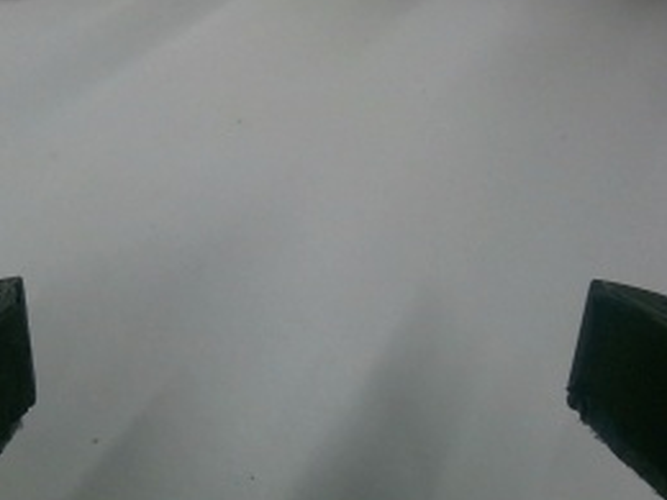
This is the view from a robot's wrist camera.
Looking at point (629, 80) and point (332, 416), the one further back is point (629, 80).
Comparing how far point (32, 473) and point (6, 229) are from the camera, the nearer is point (32, 473).
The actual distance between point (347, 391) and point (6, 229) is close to 3.9 inches.
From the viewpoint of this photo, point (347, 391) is 5.5 inches away.
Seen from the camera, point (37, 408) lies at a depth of 4.6 inches.
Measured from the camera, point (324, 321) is 5.9 inches away.
